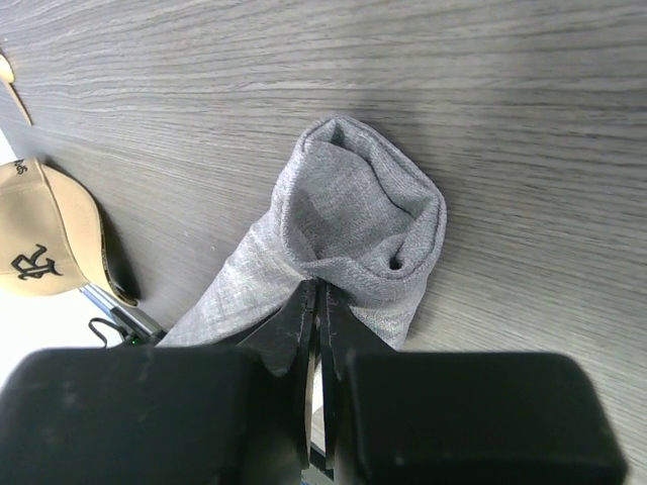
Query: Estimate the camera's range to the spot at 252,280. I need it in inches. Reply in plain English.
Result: About 6.9 inches.
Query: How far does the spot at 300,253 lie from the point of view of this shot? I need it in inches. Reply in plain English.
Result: It's 5.4 inches away.
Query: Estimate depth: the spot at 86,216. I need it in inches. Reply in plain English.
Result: That's 16.1 inches.
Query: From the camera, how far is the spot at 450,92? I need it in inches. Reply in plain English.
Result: Depth: 4.5 inches.
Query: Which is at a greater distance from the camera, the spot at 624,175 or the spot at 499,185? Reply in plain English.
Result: It would be the spot at 499,185.
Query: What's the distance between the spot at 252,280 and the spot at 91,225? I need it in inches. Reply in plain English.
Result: It comes to 12.3 inches.
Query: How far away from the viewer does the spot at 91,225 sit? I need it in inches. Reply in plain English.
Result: It's roughly 16.0 inches from the lens.
